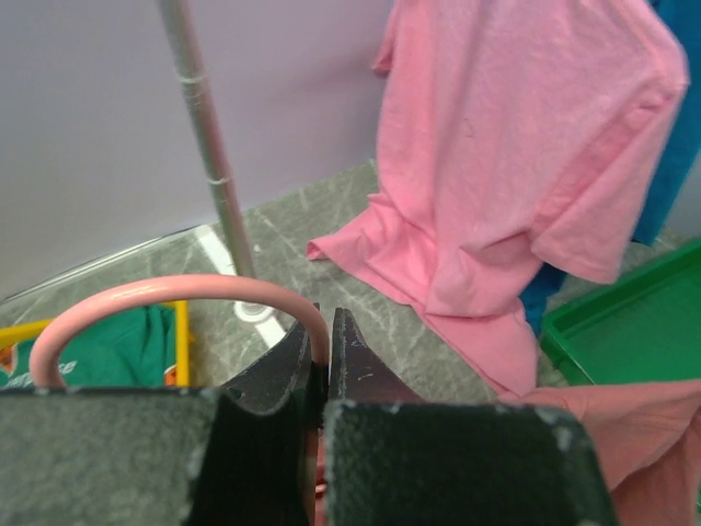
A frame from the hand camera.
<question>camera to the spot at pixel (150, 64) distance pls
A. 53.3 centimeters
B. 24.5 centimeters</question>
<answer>A</answer>
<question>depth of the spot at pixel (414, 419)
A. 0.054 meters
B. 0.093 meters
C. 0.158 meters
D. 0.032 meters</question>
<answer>D</answer>
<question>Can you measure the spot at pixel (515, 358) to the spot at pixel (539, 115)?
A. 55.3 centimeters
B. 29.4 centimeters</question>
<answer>B</answer>
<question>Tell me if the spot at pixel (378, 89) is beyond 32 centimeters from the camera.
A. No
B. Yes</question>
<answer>B</answer>
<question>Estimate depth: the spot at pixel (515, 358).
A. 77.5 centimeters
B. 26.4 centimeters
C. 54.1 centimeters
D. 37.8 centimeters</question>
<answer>C</answer>
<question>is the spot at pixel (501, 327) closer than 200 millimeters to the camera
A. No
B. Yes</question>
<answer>A</answer>
